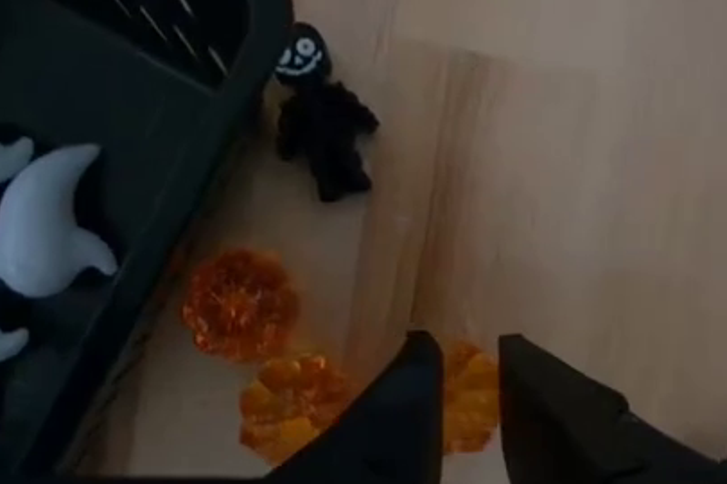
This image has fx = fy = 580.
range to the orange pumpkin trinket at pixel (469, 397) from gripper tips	1.3cm
